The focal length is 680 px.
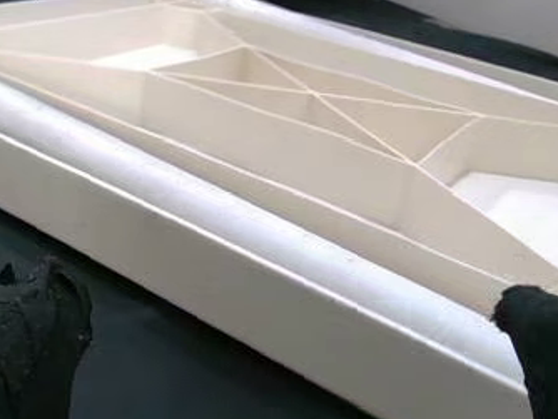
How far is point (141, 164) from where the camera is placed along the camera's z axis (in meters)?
0.233

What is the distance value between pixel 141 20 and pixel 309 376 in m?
0.354

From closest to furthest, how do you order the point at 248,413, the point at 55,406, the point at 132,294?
the point at 55,406, the point at 248,413, the point at 132,294

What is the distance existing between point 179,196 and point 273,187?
0.032 m

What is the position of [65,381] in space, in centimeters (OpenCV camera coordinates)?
(-2.8, 2.3, 8.8)

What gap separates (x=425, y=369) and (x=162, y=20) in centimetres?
39.0

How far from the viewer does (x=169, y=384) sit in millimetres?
197

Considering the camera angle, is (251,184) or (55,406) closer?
(55,406)

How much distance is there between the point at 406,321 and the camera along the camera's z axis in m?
0.181

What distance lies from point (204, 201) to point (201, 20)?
0.306 meters

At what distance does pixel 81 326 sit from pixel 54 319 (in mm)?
12

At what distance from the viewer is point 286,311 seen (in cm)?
19.8

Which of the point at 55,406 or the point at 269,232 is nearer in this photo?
the point at 55,406

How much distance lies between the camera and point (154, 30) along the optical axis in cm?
49.1

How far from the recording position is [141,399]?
0.628 feet

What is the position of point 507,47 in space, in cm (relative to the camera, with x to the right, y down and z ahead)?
(22.3, -15.9, 67.3)

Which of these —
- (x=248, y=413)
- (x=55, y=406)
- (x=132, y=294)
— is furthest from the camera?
(x=132, y=294)

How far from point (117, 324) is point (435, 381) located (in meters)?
0.101

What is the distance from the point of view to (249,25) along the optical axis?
1.548 ft

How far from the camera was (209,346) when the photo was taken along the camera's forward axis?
0.212 metres

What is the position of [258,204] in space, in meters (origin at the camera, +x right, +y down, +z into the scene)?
(-0.007, -0.002, 0.231)

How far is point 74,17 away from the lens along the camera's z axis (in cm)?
43.7

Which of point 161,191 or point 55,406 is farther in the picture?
point 161,191
